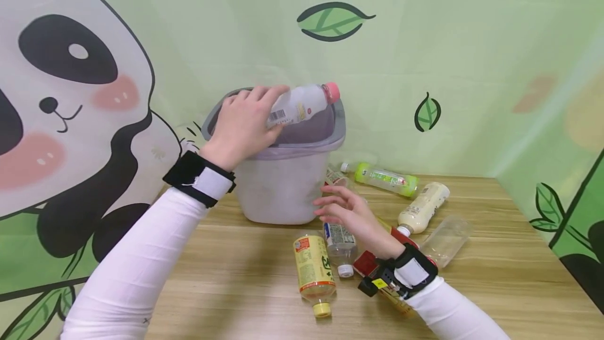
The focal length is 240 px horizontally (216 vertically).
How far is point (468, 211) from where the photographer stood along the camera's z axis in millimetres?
654

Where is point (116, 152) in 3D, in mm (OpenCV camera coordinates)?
(-406, -41, 525)

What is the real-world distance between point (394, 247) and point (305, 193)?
0.207m

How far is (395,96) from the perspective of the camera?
0.580 metres

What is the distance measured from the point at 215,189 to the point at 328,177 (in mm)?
425

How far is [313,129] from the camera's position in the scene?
2.142ft

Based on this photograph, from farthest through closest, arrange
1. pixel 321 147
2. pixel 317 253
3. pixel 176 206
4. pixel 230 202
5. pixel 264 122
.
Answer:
1. pixel 230 202
2. pixel 317 253
3. pixel 321 147
4. pixel 264 122
5. pixel 176 206

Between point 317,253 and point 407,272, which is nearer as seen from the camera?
point 407,272

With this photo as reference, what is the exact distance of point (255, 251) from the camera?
1.826ft

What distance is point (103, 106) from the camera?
0.481 metres

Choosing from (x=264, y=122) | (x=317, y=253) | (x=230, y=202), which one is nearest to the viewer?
(x=264, y=122)

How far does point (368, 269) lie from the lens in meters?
0.480

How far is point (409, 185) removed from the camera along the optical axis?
2.166 feet

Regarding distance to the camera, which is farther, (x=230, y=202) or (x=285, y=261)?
(x=230, y=202)

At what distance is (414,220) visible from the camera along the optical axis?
0.569 meters

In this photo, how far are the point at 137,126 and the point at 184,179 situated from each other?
0.393 meters

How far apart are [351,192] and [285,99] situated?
20.8cm

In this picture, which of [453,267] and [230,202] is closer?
[453,267]

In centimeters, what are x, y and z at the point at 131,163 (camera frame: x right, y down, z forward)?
(-39.7, -1.7, 55.8)

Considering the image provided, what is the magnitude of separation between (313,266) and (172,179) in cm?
31.2

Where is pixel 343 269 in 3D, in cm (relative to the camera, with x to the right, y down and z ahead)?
(7.5, 21.9, 48.6)

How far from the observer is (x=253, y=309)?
464mm

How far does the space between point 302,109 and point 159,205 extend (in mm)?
259
